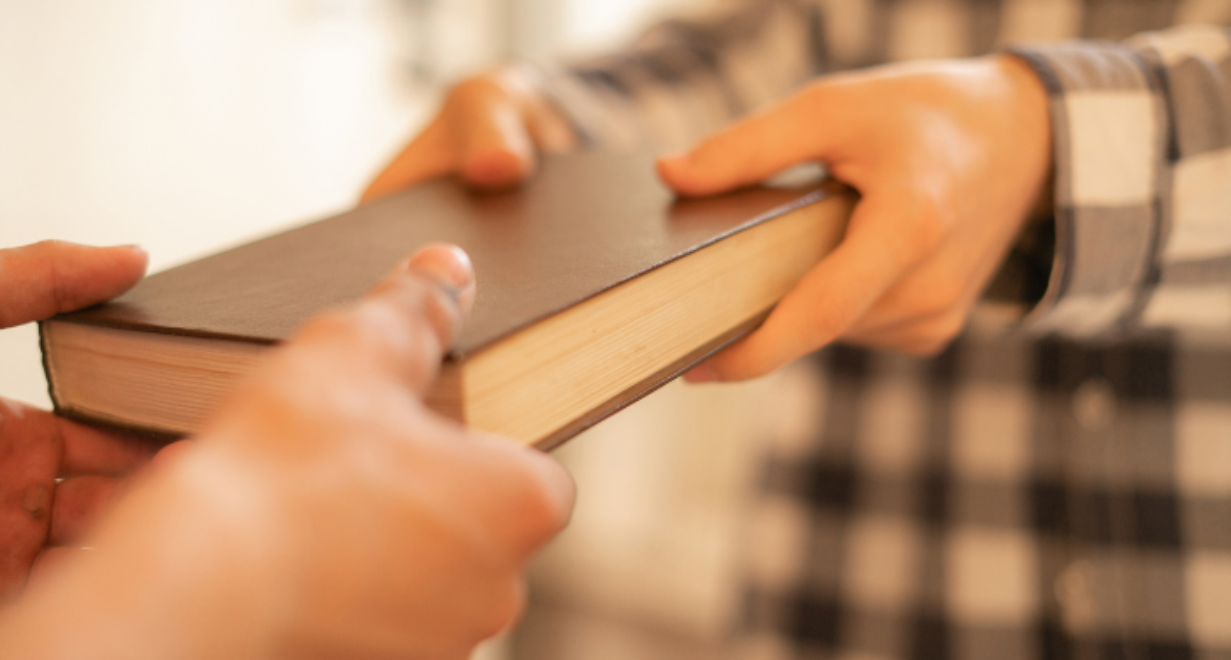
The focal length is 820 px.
The vector from the shirt cuff at (1099, 183) to the surface at (980, 117) has a length of 4 centimeters.
The depth at the shirt cuff at (1099, 183) is 25 centimeters.
Measured from the camera, the surface at (1066, 553) sits behind the surface at (980, 117) by 10 centimeters.
Out of the surface at (990, 111) and the surface at (486, 146), the one further from the camera is the surface at (486, 146).
Measured point to point, the surface at (1066, 553) and the surface at (990, 111) are 20 centimeters apart.
